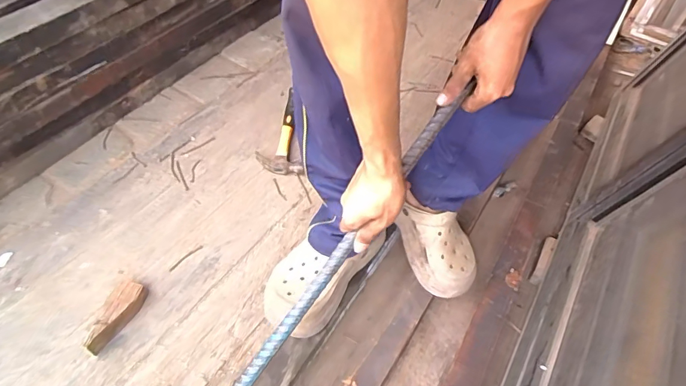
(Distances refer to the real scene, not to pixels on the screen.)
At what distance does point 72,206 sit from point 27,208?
8.3 centimetres

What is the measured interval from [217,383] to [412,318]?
355mm

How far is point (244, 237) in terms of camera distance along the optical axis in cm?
92.6

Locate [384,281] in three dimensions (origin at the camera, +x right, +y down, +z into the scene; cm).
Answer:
(8.3, 17.9, 87.0)

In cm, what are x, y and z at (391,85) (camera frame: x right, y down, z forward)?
(4.5, -10.0, 40.1)

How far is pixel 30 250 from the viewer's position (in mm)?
857

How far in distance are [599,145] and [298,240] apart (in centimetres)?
79.1

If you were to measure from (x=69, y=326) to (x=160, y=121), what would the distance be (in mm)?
571

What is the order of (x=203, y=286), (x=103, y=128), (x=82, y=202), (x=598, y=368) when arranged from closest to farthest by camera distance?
(x=598, y=368) < (x=203, y=286) < (x=82, y=202) < (x=103, y=128)

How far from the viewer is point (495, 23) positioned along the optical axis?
0.470 m

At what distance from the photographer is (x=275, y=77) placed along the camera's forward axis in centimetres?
131.0

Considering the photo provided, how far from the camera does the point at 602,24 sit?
47.5 centimetres

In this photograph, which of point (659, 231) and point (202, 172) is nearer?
point (659, 231)

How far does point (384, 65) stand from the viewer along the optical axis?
374mm

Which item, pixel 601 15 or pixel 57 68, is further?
pixel 57 68

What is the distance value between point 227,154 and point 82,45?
386 mm

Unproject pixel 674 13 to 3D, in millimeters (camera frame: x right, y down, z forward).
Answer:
(1201, -648, 1555)

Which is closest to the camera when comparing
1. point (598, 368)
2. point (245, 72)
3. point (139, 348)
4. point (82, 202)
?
point (598, 368)

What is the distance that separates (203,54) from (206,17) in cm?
10.6

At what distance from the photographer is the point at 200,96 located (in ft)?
4.012

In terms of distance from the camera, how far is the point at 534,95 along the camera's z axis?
570mm

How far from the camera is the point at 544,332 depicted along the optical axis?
0.707 metres

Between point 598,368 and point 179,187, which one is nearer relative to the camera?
point 598,368
